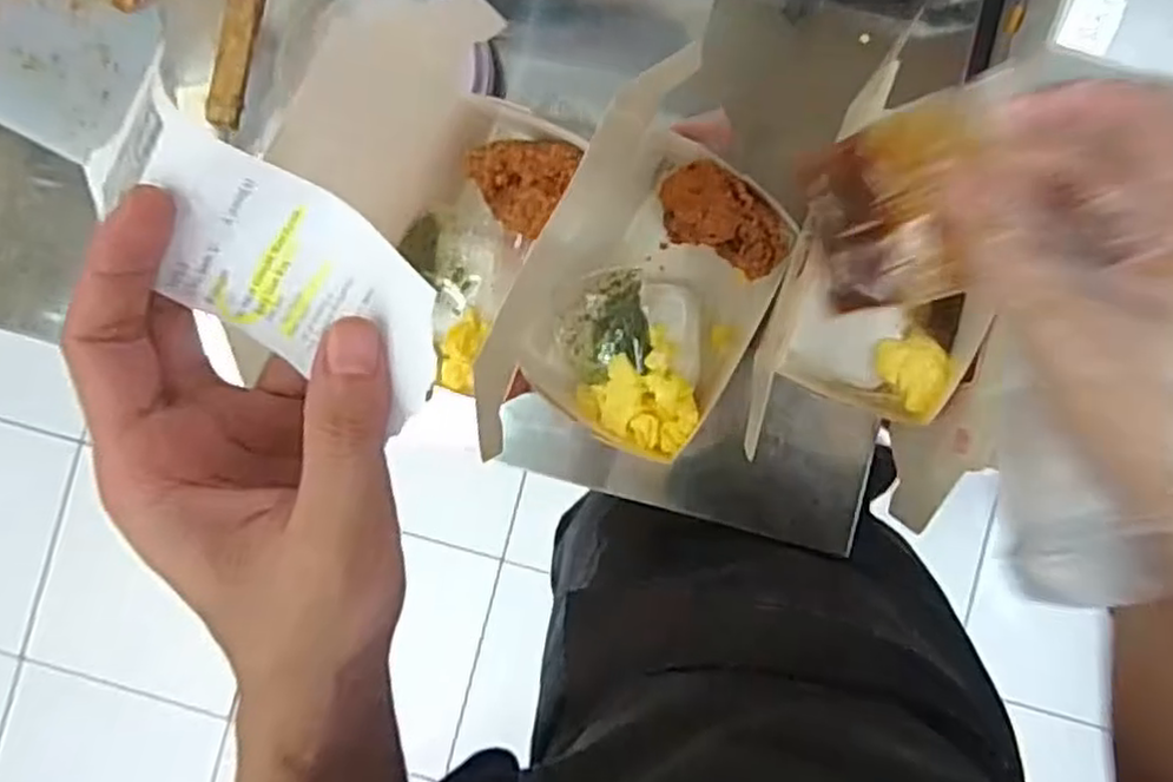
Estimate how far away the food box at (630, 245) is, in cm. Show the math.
Edge pixels: (702, 60), (482, 460)
Actual span ~ 31.2 cm
Span in the image = sqrt((702 - 482)**2 + (460 - 60)**2) = 457 px
Focal length ~ 810 px
Depth = focal length * actual span / span in the image = 810 * 31.2 / 457 = 55.3 cm
